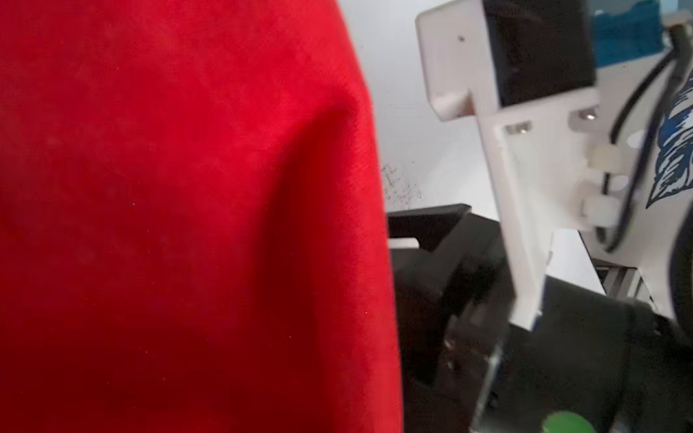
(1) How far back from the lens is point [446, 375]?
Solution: About 4.4in from the camera.
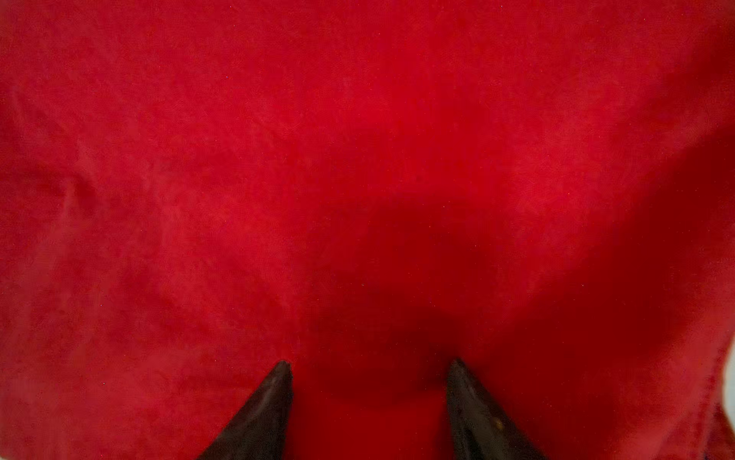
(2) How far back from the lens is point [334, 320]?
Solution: About 3.8in from the camera.
